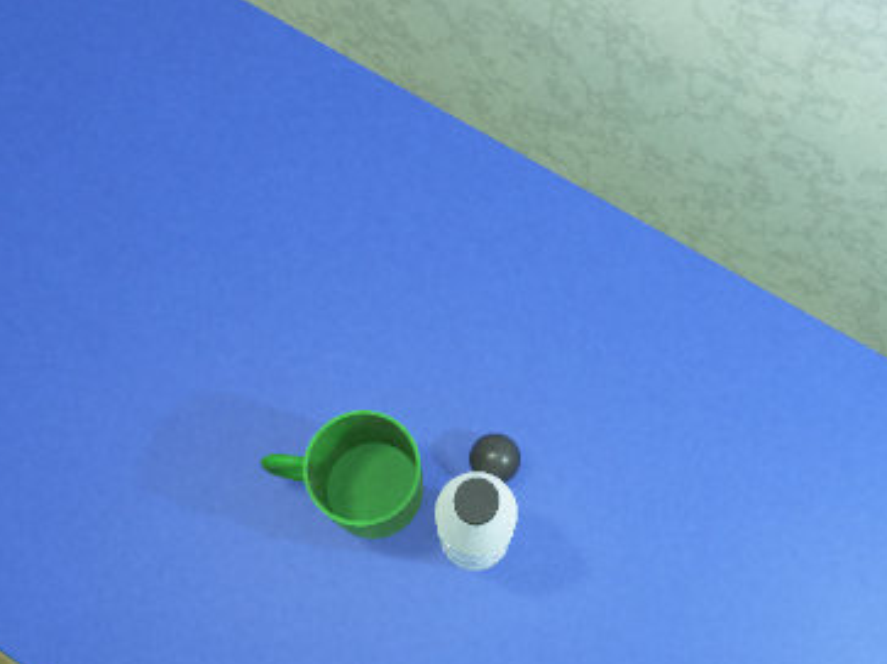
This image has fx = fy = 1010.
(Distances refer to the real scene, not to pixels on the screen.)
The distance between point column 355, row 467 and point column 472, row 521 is 21.4 centimeters.
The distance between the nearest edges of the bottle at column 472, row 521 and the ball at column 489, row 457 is 1.2 centimeters.
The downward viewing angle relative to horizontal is 72 deg.
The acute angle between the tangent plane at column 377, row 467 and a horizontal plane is 0 deg.
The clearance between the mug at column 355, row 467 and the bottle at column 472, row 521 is 2.0 centimeters.
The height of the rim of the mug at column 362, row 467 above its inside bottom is 9.4 centimeters.
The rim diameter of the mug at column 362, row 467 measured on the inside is 8.1 centimeters.
